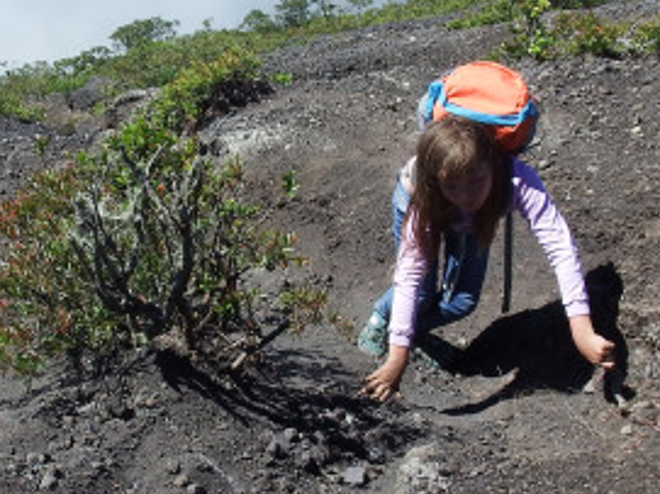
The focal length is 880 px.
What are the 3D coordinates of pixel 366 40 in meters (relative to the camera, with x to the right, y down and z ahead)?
(0.56, -3.38, 14.43)

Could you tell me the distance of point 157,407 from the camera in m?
4.04

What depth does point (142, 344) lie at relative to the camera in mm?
4282

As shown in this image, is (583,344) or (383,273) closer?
(583,344)

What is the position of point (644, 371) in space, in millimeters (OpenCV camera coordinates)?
(1424, 569, 4277)

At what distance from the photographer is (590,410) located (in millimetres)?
4169

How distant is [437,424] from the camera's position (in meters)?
4.32

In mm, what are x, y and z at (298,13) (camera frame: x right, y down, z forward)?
(-796, -5572, 20880)

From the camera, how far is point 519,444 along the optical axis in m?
4.00

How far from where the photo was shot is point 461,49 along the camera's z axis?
11.2 metres

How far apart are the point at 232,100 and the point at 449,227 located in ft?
21.0

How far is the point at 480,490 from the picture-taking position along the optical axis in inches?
141

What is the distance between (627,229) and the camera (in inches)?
221

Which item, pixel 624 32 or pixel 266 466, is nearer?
pixel 266 466

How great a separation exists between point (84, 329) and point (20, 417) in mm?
514

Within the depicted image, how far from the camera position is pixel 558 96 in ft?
25.9

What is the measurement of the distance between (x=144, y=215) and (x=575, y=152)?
4.05m

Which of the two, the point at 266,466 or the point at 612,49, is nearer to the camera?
the point at 266,466

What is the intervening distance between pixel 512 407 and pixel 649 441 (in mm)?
704

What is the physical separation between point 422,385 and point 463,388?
0.24 m

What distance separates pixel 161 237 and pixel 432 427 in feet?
5.15

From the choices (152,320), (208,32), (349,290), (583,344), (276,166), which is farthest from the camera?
(208,32)

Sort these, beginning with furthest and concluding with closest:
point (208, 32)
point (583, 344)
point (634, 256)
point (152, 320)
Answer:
1. point (208, 32)
2. point (634, 256)
3. point (152, 320)
4. point (583, 344)
